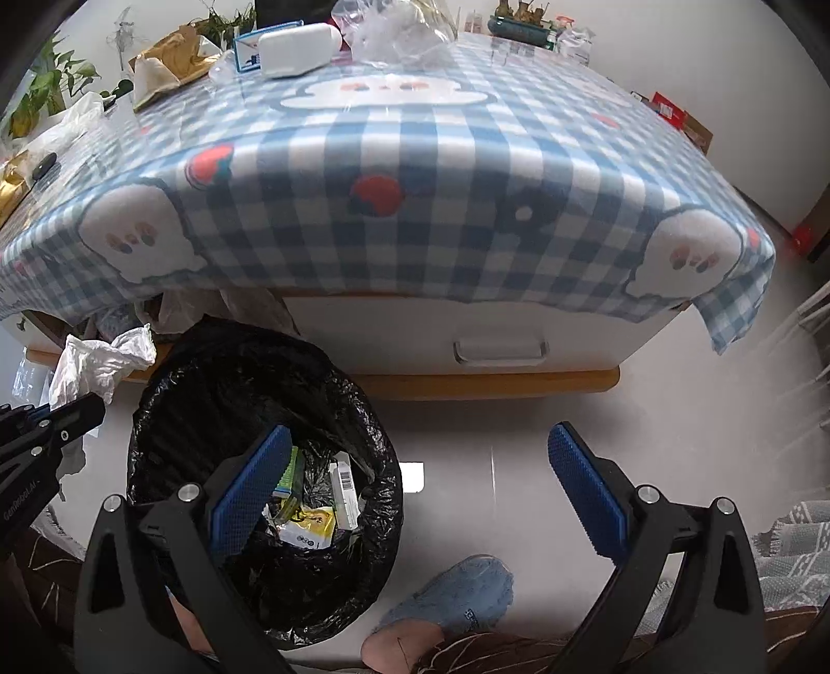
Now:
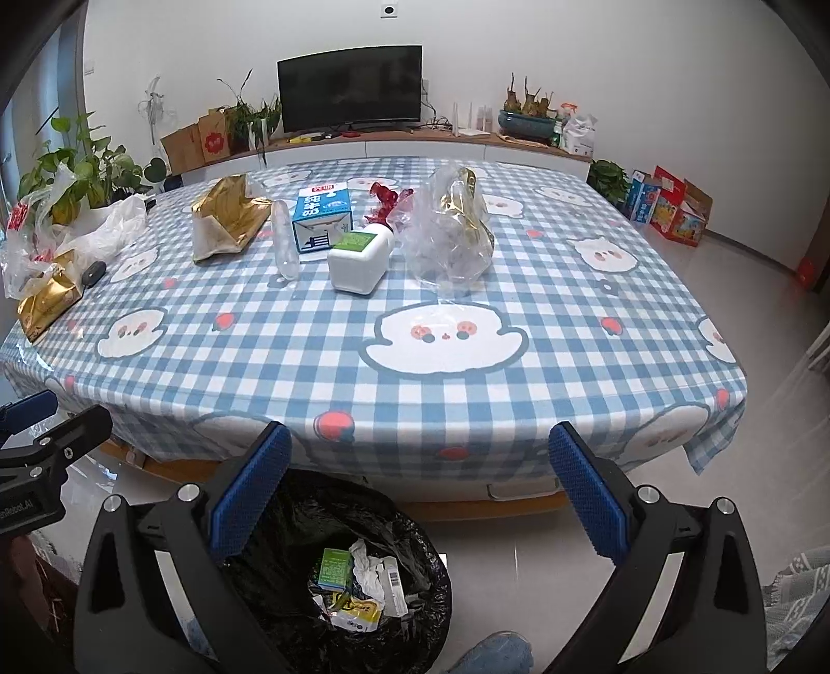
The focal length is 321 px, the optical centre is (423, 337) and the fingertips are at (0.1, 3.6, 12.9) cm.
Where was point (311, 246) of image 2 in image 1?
[252, 64]
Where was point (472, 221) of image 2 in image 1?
[429, 5]
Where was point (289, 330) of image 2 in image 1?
[203, 111]
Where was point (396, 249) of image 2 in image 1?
[344, 51]
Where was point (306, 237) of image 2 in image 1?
[248, 55]
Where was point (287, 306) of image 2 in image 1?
[210, 100]
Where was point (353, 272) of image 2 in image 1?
[284, 51]
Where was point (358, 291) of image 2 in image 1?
[289, 72]
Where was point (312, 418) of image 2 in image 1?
[187, 159]
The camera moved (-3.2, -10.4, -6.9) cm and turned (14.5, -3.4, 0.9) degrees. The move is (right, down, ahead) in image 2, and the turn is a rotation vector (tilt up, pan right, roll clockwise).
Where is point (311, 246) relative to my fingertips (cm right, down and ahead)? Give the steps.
Match in image 1: (252, 64)
Lens distortion: too large to triangulate
Depth by eye: about 32.4 cm
Right of the camera: about -12.2 cm
Down from the camera: about -9.9 cm
Offset = (right, down, depth) - fingertips = (-12.2, -9.9, 32.4) - (0.1, 3.6, 12.9) = (-12.3, -13.5, 19.5) cm
Would the fingertips close on that exact spot? no
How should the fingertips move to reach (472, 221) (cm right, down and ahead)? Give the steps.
Match in image 1: (429, 5)
Lens distortion: too large to triangulate
Depth by eye: about 26.7 cm
Right of the camera: about 4.4 cm
Down from the camera: about -10.3 cm
Offset = (right, down, depth) - fingertips = (4.4, -10.3, 26.7) - (0.1, 3.6, 12.9) = (4.3, -13.9, 13.8) cm
Would the fingertips close on that exact spot? no
